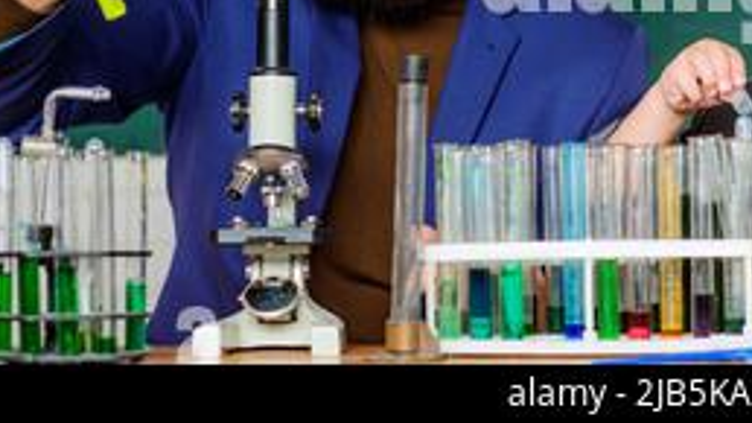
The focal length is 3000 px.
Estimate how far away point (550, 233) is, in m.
2.275
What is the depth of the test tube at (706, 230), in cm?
227.1
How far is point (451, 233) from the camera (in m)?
2.269
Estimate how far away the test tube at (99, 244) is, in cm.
215.2
